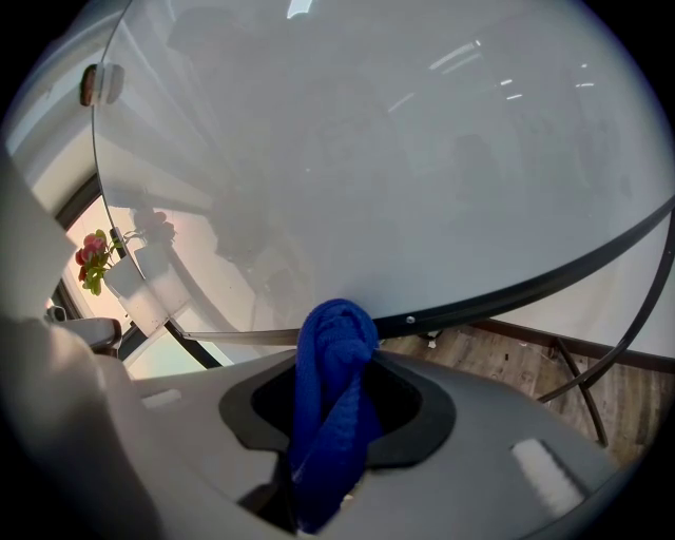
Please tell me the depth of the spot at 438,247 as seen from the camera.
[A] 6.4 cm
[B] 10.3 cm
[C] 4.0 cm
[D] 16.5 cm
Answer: [A]
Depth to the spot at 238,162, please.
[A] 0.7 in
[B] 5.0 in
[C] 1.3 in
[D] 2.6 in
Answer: [D]
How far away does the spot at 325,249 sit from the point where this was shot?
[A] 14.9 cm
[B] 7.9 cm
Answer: [B]
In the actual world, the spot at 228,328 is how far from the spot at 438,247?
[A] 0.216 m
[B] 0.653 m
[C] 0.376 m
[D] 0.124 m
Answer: [A]
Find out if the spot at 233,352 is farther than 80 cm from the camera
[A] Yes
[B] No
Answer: [B]
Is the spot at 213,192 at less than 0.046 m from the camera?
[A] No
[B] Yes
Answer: [A]
